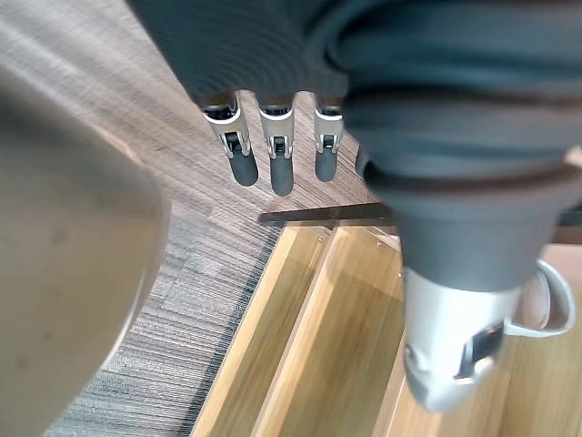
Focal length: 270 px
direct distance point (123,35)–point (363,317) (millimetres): 620
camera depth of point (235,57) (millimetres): 72
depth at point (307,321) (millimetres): 362
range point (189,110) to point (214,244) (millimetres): 271
